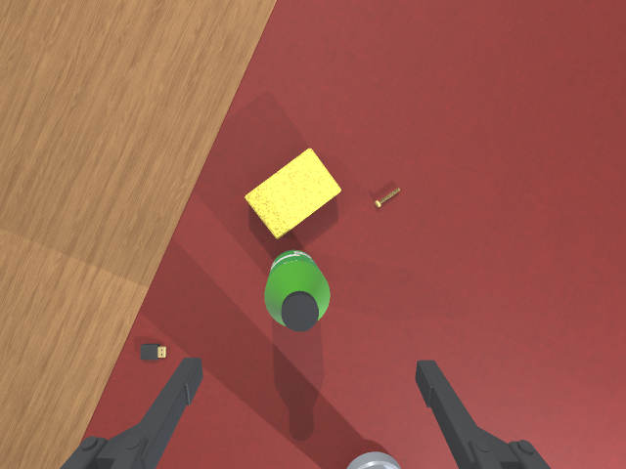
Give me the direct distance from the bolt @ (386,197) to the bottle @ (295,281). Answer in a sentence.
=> That's roughly 21.2 centimetres.
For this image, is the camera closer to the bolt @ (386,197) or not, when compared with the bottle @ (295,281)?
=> Nope
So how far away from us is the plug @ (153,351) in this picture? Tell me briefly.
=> Roughly 40.9 centimetres from the viewpoint.
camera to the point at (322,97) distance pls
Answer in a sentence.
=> I'd estimate 41.8 centimetres.
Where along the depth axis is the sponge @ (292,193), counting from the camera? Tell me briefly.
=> 38.1 centimetres or so.
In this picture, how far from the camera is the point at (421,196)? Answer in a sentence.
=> It's roughly 43.7 centimetres from the lens.
